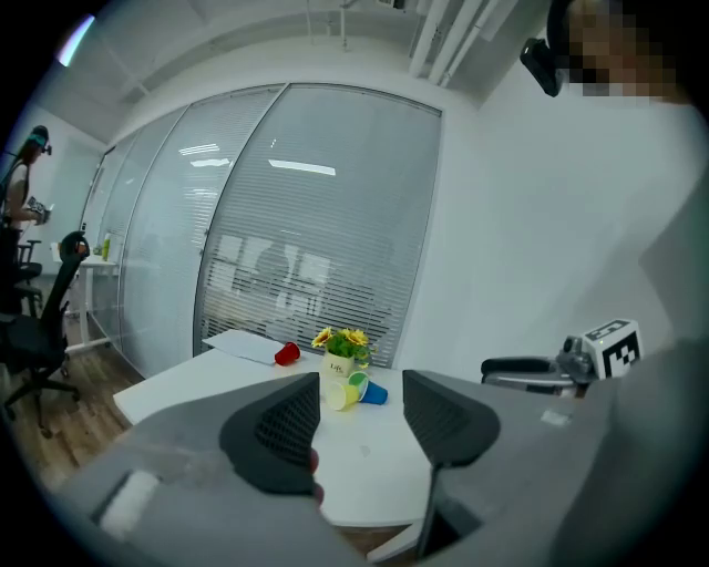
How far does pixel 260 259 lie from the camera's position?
0.710 m

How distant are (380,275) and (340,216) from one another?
1.062ft

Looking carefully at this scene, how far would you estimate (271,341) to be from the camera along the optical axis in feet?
2.159

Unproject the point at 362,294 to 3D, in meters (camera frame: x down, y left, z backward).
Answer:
(0.035, -0.026, -0.732)

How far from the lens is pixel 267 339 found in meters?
0.709

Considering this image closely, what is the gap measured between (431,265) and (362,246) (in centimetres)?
31.6

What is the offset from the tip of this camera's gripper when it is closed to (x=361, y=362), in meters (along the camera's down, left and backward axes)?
(0.229, -0.010, -0.472)

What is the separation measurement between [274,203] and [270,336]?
63.4 centimetres

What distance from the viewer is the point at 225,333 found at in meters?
0.571

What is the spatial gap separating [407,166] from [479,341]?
3.003ft

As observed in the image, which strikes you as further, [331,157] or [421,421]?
[331,157]

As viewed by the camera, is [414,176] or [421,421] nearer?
[421,421]

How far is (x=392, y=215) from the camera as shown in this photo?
0.735 meters

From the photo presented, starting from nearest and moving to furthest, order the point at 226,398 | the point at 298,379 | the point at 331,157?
1. the point at 226,398
2. the point at 298,379
3. the point at 331,157

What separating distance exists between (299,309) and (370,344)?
358mm

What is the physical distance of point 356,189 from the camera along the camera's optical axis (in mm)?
727

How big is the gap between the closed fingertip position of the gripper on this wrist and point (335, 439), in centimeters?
31.5

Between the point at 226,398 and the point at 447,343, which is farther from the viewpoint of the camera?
the point at 447,343

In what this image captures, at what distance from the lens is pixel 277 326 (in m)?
0.714

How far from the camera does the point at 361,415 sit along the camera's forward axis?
0.364 m

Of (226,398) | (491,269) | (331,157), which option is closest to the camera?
(226,398)

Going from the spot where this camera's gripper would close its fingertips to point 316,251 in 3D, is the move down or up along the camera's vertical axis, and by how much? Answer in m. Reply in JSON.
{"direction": "up", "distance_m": 0.206}

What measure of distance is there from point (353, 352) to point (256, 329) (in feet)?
1.587

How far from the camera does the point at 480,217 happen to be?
0.695 metres

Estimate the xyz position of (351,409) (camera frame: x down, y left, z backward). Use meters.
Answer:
(0.327, 0.014, -0.385)

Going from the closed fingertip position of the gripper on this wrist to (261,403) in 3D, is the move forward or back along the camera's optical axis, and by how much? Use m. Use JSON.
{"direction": "back", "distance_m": 0.060}

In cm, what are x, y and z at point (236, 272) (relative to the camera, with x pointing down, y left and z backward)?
(-6.4, 58.1, -70.3)
